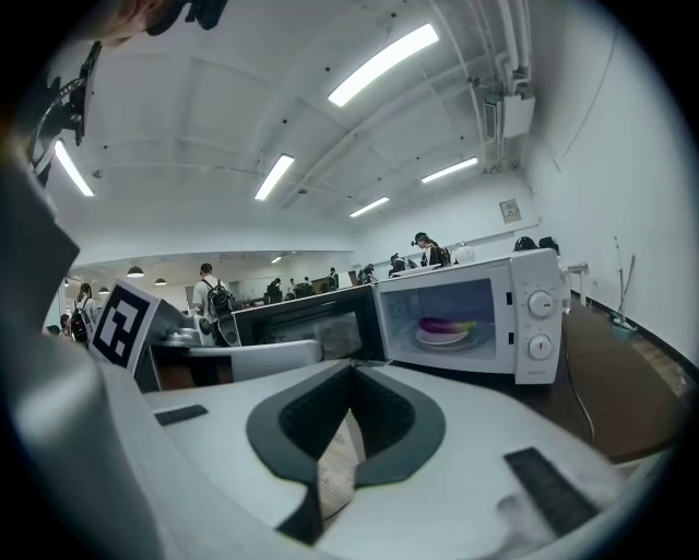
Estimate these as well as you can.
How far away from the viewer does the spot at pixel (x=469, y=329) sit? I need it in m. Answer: About 0.379 m.
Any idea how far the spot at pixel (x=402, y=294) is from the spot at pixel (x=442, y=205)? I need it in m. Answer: About 4.405 m.
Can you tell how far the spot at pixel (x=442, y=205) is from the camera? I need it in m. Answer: About 3.834 m.
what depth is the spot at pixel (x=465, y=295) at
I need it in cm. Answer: About 51.5 cm.
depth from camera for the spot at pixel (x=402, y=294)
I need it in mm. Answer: About 580 mm.
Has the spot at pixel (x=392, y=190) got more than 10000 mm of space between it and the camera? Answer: Nope.
